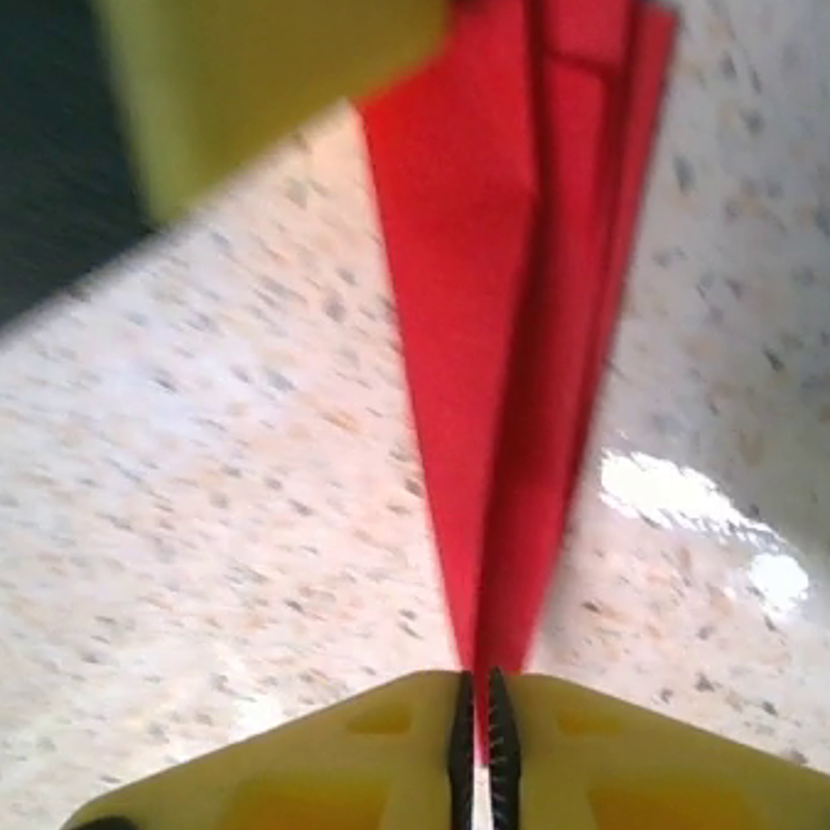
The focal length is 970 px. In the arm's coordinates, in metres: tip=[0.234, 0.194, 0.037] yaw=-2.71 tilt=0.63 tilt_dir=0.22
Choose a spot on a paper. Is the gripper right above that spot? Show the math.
Paper: at (499, 330)
Going straight down, the gripper lands at: (633, 570)
Error right in the image ~ -0.017 m
Error up in the image ~ 0.029 m
Image right, in the arm's axes = (cos(yaw), sin(yaw)) = (cos(-2.71), sin(-2.71)) = (-0.908, -0.418)
Image up, in the arm's axes = (-sin(yaw), cos(yaw)) = (0.418, -0.908)
Move = error right * image right + error up * image up = -0.017 * (-0.908, -0.418) + 0.029 * (0.418, -0.908) = (0.028, -0.019) m
New position = tip + move = (0.234, 0.194) + (0.028, -0.019) = (0.262, 0.175) m
Distance to move = sqrt(0.028**2 + (-0.019)**2) = 0.034 m
Lined up (within 0.02 m)? 0.034 >= 0.02, so no
